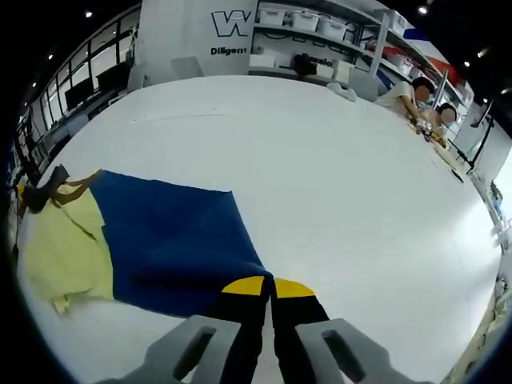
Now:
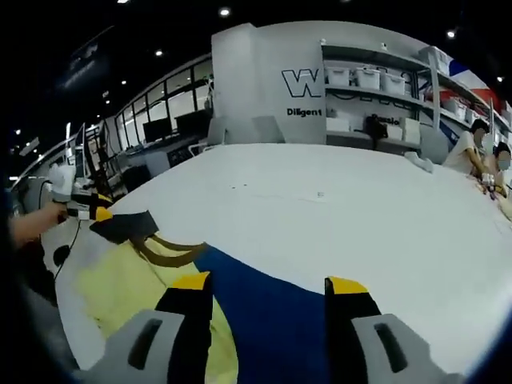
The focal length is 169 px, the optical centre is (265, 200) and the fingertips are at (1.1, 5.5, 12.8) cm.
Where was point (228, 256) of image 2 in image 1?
[120, 175]
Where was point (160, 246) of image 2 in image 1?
[68, 186]
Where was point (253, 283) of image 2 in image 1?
[145, 193]
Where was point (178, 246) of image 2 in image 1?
[80, 181]
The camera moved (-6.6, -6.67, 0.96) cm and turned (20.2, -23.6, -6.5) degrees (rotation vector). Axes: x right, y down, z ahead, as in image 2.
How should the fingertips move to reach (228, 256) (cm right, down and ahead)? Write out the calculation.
Match in image 1: (120, 175)
Lens distortion: too large to triangulate
Depth ≈ 24.4 cm
Right of the camera ≈ -5.6 cm
Down from the camera ≈ 8.6 cm
From the fingertips = (right, down, depth) - fingertips = (-5.6, 8.6, 24.4) - (1.1, 5.5, 12.8) = (-6.7, 3.1, 11.6) cm
Is that point where the fingertips would close? no
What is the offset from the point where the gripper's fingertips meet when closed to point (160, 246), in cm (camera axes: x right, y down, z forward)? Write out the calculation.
Match in image 1: (68, 186)
Lens distortion: too large to triangulate
Depth ≈ 25.1 cm
Right of the camera ≈ -18.7 cm
Down from the camera ≈ 8.1 cm
From the fingertips = (right, down, depth) - fingertips = (-18.7, 8.1, 25.1) - (1.1, 5.5, 12.8) = (-19.8, 2.6, 12.3) cm
Is that point where the fingertips would close? no
